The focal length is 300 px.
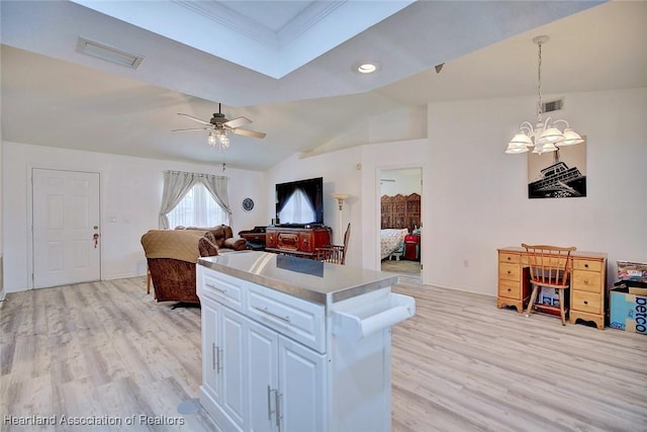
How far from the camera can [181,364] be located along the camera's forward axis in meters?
2.53

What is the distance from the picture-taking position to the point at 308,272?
155 centimetres

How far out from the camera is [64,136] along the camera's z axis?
4.85m

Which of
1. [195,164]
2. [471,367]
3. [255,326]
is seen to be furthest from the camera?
[195,164]

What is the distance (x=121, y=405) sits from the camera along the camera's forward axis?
2.01 m

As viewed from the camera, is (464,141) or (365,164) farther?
(365,164)

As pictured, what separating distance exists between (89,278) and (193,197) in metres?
2.46

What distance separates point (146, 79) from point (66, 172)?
175 inches

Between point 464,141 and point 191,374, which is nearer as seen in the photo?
point 191,374

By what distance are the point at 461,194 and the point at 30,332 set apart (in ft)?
19.2

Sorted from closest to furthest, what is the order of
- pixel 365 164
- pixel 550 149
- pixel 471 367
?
pixel 471 367 < pixel 550 149 < pixel 365 164

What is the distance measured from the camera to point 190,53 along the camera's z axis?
1.85 m

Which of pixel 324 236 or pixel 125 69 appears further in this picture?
pixel 324 236

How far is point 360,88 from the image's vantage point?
7.85ft

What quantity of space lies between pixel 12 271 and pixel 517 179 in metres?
7.99

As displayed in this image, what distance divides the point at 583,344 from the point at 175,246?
14.9 ft

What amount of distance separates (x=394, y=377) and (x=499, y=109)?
412 cm

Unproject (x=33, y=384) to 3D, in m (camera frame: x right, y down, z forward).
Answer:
(-2.19, 1.28, 2.23)

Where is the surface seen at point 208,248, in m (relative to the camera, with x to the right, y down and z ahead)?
(-1.40, 0.39, 3.60)

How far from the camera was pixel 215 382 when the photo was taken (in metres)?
1.86

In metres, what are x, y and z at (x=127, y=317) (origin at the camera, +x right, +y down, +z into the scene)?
(-2.42, 1.25, 3.66)

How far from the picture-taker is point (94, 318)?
11.9ft

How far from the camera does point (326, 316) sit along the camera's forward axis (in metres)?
1.14
